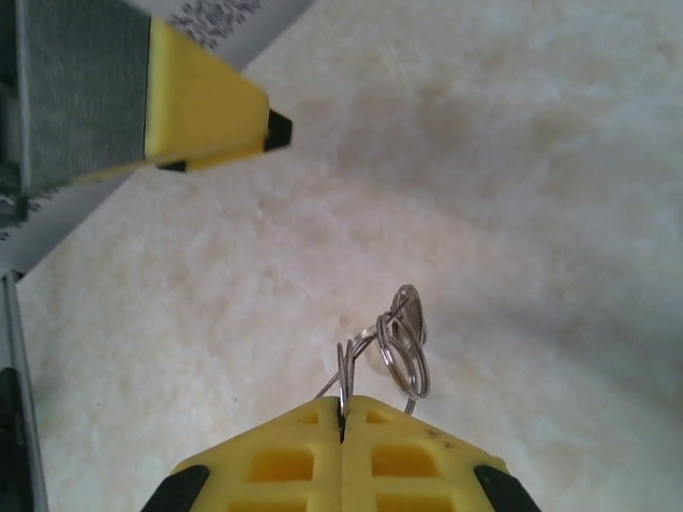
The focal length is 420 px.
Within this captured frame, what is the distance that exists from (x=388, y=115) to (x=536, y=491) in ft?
1.12

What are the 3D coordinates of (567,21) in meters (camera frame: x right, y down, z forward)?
(0.206, -0.213, 0.382)

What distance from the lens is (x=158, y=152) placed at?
11.2 cm

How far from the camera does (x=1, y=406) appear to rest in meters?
0.41

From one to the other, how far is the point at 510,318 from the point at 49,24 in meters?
0.25

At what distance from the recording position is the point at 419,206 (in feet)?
1.11

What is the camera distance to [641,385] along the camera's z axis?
0.691ft

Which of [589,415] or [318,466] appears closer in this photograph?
[318,466]

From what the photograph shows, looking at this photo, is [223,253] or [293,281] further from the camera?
[223,253]

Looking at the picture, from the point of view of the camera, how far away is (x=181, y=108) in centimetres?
11.2

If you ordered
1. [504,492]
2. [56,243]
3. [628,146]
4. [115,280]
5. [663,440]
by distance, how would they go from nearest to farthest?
[504,492]
[663,440]
[628,146]
[115,280]
[56,243]

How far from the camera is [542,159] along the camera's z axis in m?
0.31

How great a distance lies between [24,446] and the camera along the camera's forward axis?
38.3 cm

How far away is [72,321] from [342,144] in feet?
1.18

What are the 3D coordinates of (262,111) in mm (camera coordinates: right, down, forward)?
(-24, -44, 130)

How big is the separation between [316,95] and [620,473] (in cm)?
45.6

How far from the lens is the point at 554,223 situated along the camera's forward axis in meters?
0.28

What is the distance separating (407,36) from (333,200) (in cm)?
24.0

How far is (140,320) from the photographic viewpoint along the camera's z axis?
0.42 metres

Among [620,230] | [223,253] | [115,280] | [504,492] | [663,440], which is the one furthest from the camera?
[115,280]

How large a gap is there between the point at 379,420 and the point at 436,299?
21.5 cm

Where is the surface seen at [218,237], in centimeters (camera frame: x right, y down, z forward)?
(-12.7, -1.9, 43.6)

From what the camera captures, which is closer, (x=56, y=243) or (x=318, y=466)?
(x=318, y=466)
